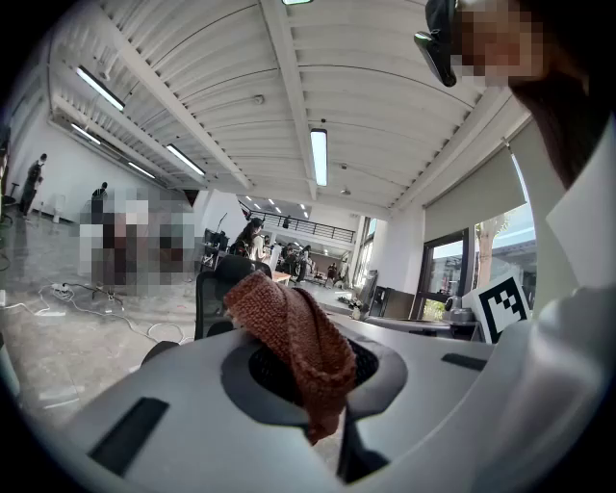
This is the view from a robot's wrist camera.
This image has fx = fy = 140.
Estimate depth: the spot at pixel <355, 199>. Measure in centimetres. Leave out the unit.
352.9
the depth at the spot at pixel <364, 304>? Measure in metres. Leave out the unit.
3.428
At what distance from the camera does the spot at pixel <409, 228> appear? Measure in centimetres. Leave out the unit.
241.6
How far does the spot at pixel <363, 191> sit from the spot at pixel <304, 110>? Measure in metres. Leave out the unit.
2.127
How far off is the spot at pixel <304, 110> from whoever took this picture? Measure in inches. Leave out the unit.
55.8
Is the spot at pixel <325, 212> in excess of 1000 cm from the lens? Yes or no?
no
